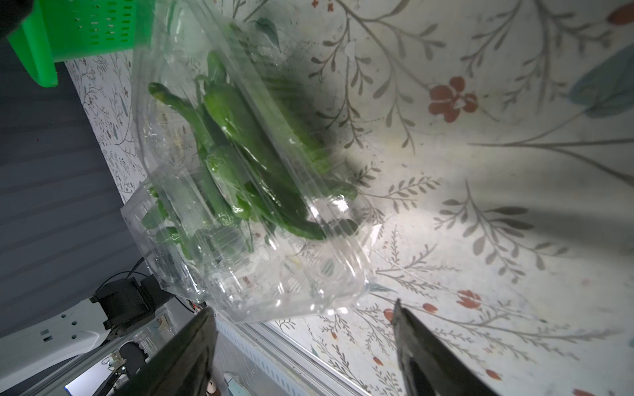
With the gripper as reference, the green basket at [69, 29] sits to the left.
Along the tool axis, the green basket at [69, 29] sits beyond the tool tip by 0.17 meters.
